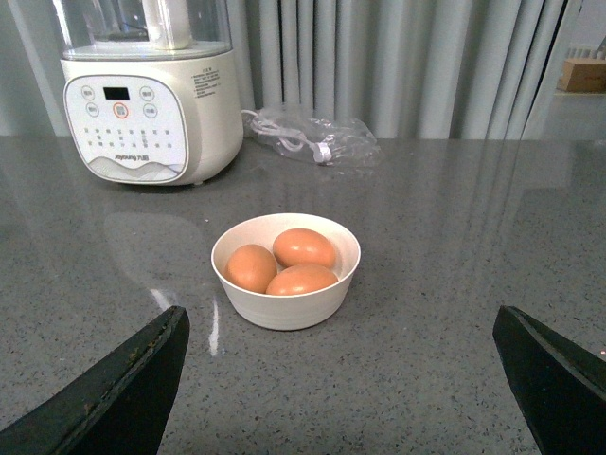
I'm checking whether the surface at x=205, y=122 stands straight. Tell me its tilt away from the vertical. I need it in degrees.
roughly 0 deg
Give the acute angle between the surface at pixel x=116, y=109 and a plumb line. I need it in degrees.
roughly 1 deg
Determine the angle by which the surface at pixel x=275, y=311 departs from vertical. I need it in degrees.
roughly 15 deg
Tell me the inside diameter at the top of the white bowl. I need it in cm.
roughly 10.9 centimetres
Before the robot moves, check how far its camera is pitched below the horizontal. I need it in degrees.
roughly 30 deg
